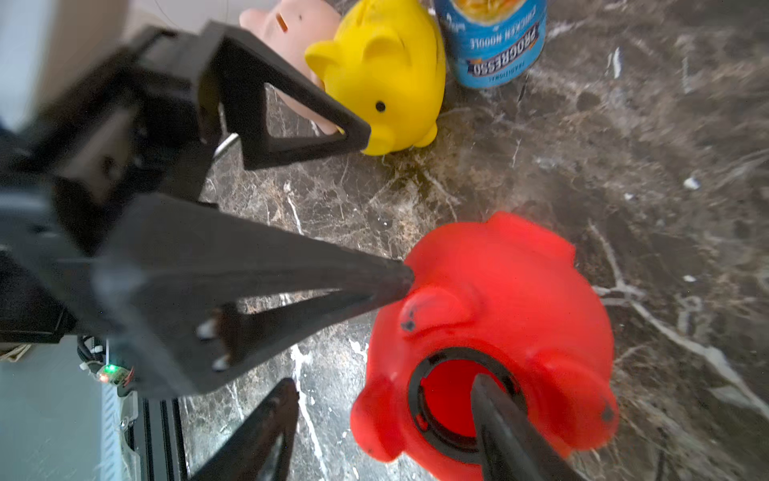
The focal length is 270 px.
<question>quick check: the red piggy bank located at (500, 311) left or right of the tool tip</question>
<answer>right</answer>
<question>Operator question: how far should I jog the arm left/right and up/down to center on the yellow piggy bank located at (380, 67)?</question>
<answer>left: 3 mm and up: 104 mm</answer>
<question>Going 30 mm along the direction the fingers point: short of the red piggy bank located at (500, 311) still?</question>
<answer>no</answer>
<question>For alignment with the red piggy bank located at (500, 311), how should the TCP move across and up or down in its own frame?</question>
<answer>right: 42 mm and up: 23 mm</answer>
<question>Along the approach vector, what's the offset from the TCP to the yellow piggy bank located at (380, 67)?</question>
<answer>154 mm</answer>
